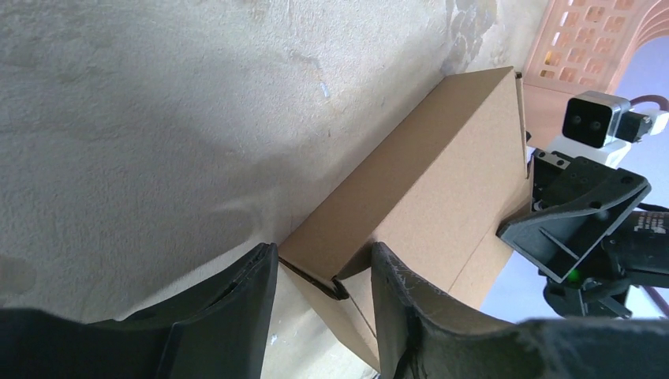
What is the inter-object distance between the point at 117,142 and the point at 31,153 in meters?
0.02

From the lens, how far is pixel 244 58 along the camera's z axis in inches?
4.66

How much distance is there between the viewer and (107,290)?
113 mm

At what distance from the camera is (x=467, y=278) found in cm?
23.3

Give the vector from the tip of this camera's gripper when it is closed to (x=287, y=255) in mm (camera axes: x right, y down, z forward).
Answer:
(-18, 6, 21)

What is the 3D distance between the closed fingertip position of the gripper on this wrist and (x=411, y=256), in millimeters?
58

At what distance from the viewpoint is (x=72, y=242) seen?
0.10m

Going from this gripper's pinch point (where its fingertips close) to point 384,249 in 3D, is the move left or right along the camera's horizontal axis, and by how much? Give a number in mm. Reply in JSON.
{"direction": "right", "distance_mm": 25}

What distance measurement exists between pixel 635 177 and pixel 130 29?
32.7cm

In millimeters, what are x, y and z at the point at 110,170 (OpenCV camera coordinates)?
(-68, -6, 99)

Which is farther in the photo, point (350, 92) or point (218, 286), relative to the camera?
point (350, 92)

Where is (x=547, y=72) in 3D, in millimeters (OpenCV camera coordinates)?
(244, -141, 392)

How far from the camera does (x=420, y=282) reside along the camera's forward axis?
97 mm

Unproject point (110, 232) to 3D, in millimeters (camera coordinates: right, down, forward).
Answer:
(-73, 13, 107)

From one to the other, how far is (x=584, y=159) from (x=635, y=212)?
70 millimetres

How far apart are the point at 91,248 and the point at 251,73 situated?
7.7 centimetres

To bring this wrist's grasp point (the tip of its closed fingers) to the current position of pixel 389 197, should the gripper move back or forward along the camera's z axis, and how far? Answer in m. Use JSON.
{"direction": "forward", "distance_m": 0.024}

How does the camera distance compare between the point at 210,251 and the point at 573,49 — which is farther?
the point at 573,49

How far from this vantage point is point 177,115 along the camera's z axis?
0.355 feet

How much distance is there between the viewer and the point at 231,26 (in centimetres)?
11.0

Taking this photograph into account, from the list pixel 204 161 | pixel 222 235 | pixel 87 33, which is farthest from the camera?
pixel 222 235

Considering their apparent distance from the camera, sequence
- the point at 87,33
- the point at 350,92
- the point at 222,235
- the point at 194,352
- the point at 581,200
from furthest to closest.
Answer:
1. the point at 581,200
2. the point at 350,92
3. the point at 222,235
4. the point at 87,33
5. the point at 194,352

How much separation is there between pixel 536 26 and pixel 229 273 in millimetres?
429

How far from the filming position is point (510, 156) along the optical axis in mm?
242

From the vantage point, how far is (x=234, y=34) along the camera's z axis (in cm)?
11.2

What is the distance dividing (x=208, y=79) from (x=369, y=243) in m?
0.10

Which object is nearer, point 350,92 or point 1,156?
point 1,156
